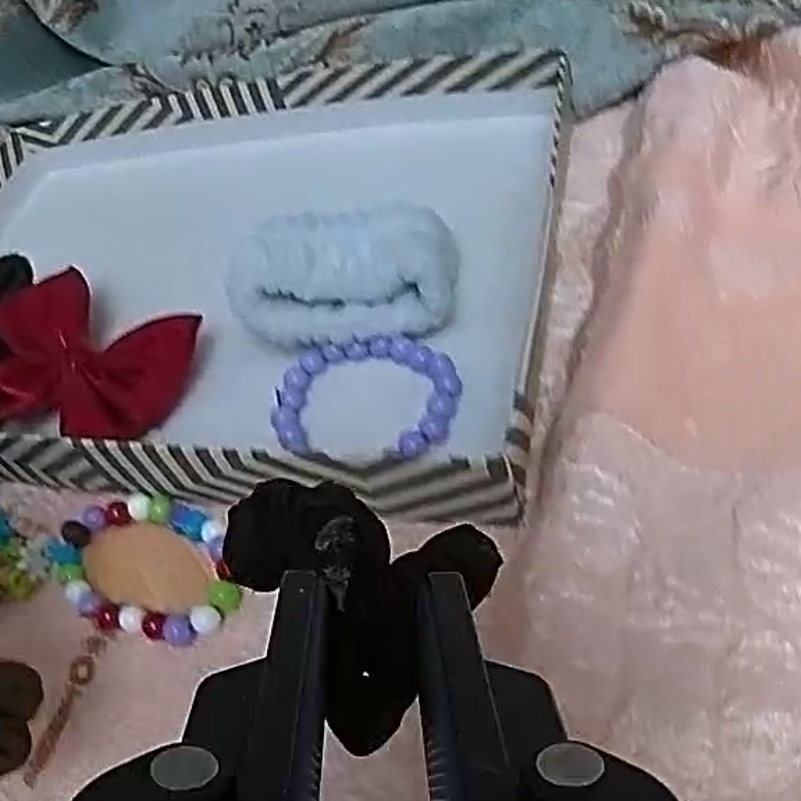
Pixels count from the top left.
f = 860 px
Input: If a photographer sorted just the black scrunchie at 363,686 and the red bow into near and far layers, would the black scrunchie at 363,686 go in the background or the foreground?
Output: the foreground
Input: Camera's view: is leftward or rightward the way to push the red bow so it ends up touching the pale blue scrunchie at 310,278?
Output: rightward
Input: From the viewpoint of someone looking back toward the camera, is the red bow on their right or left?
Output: right
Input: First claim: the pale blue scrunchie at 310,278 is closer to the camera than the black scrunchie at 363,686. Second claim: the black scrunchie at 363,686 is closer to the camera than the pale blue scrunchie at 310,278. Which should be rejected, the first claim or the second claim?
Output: the first claim
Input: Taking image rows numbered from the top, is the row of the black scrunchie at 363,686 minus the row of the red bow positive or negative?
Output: positive
